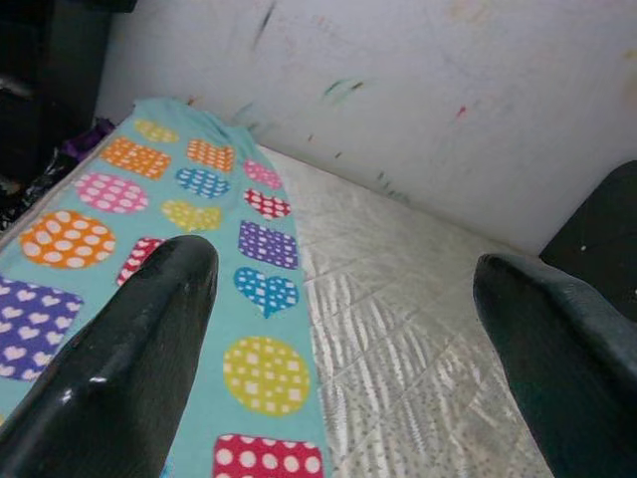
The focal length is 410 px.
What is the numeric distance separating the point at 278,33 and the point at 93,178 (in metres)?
0.74

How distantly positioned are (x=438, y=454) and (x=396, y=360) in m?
0.17

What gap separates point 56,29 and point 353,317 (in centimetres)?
85.6

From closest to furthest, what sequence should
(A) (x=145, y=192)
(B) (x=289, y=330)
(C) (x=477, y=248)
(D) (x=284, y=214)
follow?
(B) (x=289, y=330) < (A) (x=145, y=192) < (D) (x=284, y=214) < (C) (x=477, y=248)

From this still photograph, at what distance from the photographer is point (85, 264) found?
586mm

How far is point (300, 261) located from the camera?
0.86 m

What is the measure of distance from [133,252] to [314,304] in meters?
0.32

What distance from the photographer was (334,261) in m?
0.92

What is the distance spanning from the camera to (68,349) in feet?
0.20

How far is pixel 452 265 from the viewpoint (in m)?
1.23

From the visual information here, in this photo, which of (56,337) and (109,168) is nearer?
(56,337)

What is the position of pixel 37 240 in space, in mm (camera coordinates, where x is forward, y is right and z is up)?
(579, -411, -5)

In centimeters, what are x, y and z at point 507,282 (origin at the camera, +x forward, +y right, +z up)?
(8.7, 4.0, -1.0)

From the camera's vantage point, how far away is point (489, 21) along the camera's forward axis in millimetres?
1267

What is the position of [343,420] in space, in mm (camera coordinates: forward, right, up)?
(567, 28, -257)

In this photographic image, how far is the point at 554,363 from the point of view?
7.1cm

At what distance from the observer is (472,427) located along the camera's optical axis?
0.67 metres

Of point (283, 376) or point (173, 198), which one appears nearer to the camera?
point (283, 376)

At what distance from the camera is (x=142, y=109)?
107.2 cm

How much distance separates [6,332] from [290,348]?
1.177 feet

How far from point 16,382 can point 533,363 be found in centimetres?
51.1

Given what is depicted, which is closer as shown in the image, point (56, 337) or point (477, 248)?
point (56, 337)

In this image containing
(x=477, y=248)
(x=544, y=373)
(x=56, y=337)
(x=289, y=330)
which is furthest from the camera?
(x=477, y=248)
